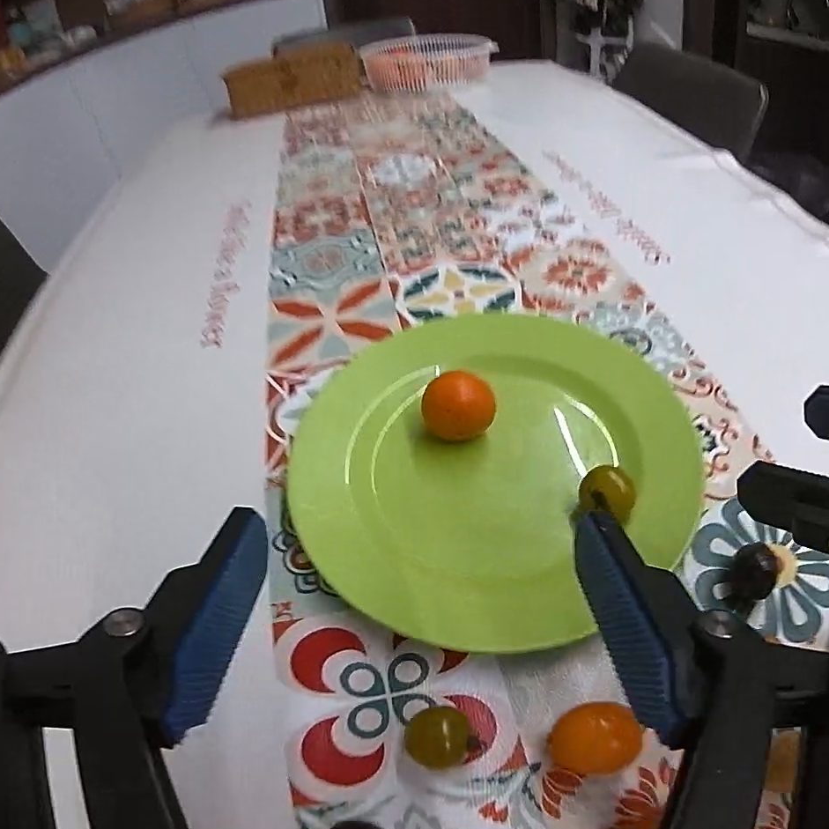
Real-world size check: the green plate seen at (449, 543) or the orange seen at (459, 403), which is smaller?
The orange
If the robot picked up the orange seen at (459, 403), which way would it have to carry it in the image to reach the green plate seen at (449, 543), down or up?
Down
